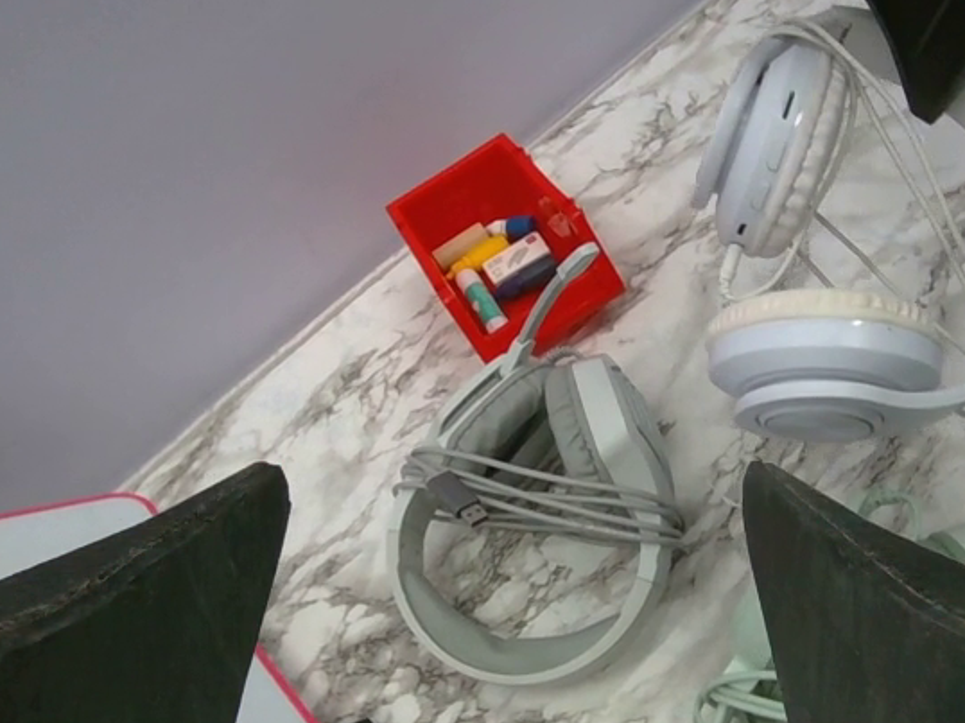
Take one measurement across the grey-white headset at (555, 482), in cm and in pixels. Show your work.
Real size ≈ 17.0 cm
Opposite edges: (451, 398), (668, 575)
Size in pixels = √((668 − 451)² + (575 − 398)²) = 280 px
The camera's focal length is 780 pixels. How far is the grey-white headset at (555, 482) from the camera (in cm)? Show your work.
Distance from the camera = focal length × real size / size in pixels = 780 × 17.0 / 280 = 47.4 cm
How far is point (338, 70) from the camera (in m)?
0.622
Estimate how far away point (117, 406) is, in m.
0.658
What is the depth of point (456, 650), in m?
0.452
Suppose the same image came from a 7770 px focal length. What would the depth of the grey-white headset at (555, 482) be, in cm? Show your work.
Distance from the camera = focal length × real size / size in pixels = 7770 × 17.0 / 280 = 471.8 cm
